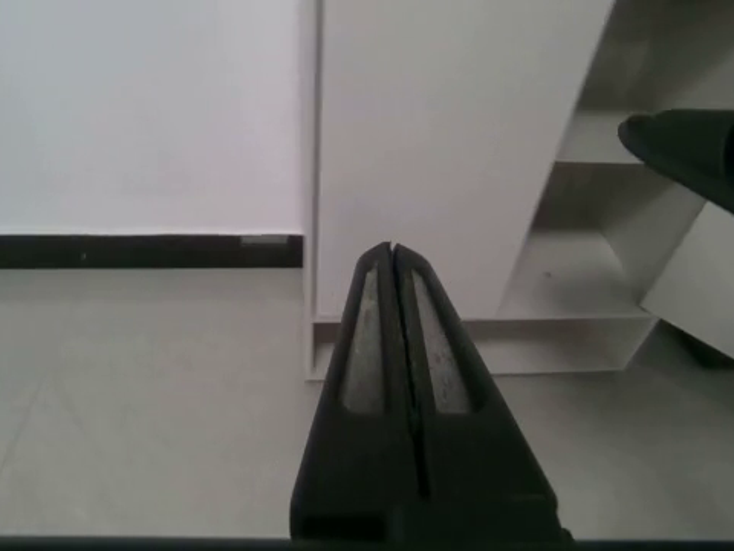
> the depth at point (x=707, y=420)?
68.7 cm
> Check: point (x=61, y=213) nearer than 60 cm to camera?
no
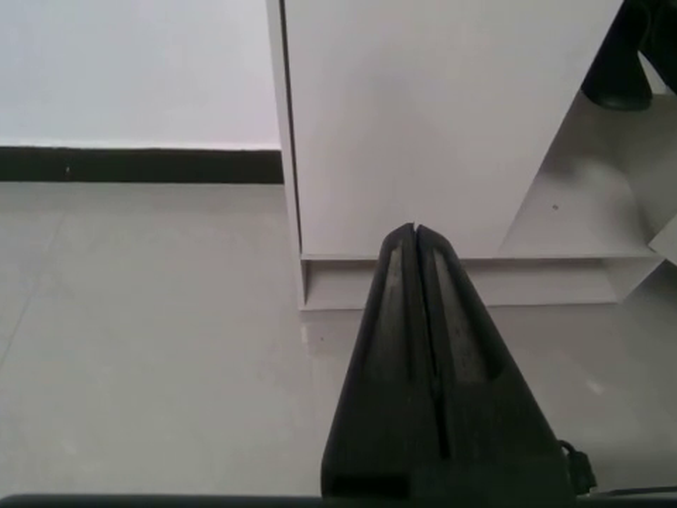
> the depth at point (x=296, y=352)?
58.0 cm
> Check: point (x=137, y=239) nearer than 110 cm to camera?
yes
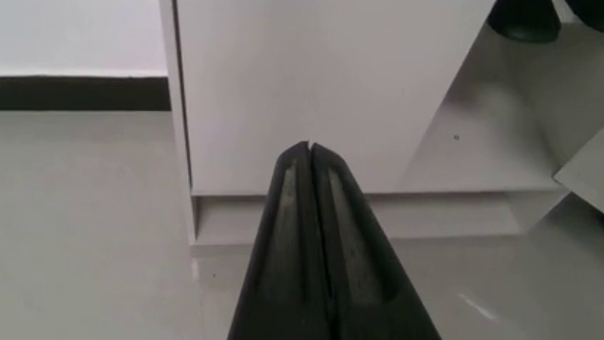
> the depth at point (x=550, y=241)?
67.8 cm
> Check: point (x=74, y=59) nearer than 30 cm to camera?
no
